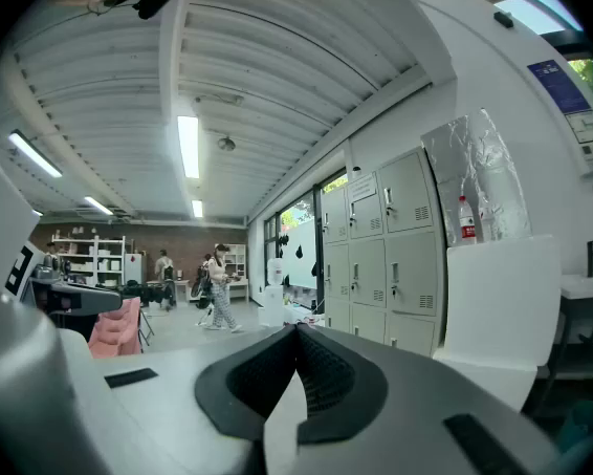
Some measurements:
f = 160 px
depth check: pixel [346, 108] vs pixel [247, 293], which is farther
pixel [247, 293]
Seen from the camera, which is farther off, pixel [409, 143] or pixel [228, 200]?
pixel [228, 200]
Work out how far pixel [311, 151] is from the camera's viewpoint. (Unit: feet)
7.4 feet
